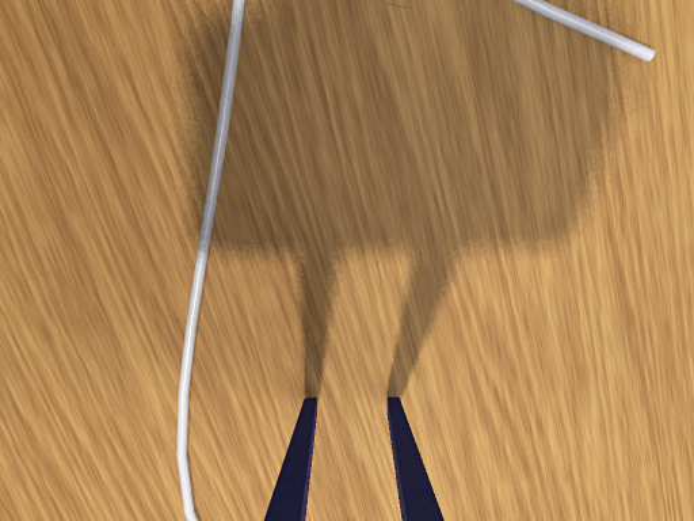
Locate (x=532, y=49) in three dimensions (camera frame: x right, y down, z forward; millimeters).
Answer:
(50, -57, 139)

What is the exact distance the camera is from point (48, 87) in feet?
0.46

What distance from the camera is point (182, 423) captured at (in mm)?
162

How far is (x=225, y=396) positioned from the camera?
0.536ft

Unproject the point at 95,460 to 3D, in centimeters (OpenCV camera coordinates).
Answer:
(-8.2, 6.6, 16.8)

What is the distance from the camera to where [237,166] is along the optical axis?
146 mm

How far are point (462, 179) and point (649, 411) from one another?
9.9 cm

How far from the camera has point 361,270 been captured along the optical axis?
0.15 m

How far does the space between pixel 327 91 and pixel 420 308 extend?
6.9cm

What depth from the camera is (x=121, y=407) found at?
164 mm

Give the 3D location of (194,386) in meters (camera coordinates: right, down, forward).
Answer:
(-0.048, 0.040, 0.162)

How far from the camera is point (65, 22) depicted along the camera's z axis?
5.37 inches

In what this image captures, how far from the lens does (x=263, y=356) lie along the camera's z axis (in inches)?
6.30

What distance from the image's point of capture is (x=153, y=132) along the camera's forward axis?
143 millimetres
